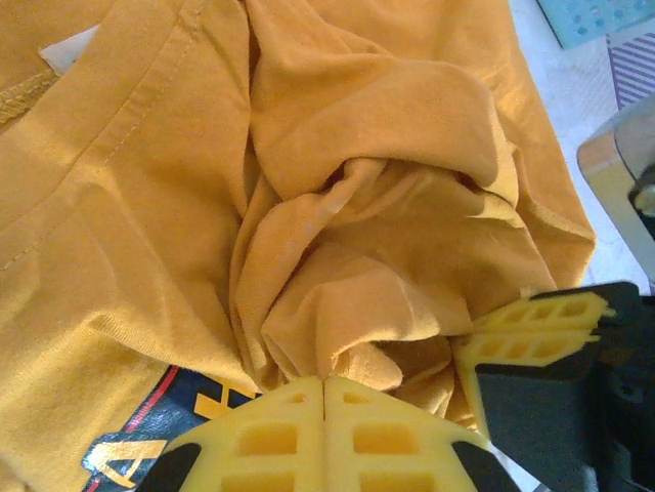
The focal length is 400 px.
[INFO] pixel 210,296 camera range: 0.140 metres
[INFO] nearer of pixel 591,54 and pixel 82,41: pixel 82,41
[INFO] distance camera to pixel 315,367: 0.115 metres
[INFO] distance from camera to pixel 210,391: 0.140 metres
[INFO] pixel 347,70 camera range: 0.139 metres
